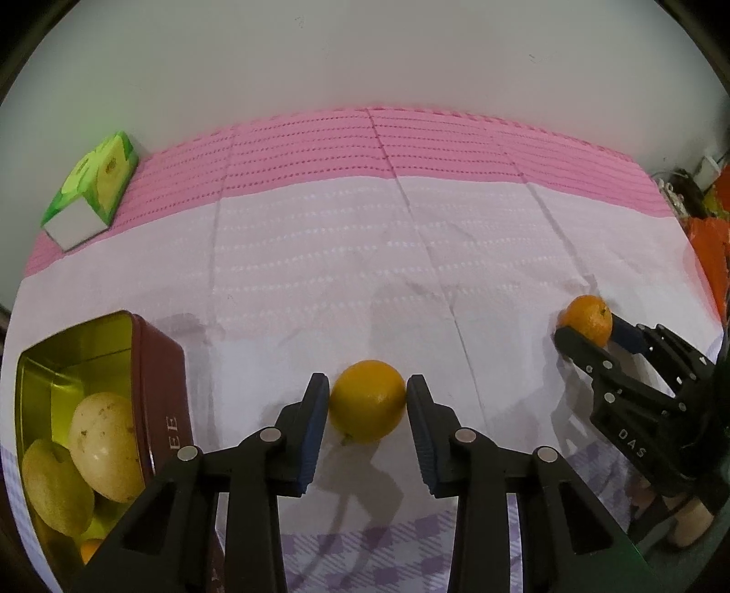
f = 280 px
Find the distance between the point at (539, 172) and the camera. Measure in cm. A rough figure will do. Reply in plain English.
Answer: Around 25 centimeters.
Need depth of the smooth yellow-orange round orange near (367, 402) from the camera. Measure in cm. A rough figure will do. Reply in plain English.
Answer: Close to 10 centimeters.
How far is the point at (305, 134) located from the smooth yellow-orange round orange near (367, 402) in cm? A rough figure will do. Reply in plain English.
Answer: Roughly 27 centimeters in a straight line.
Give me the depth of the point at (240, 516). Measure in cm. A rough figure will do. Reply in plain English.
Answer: The point at (240, 516) sits about 4 centimeters away.
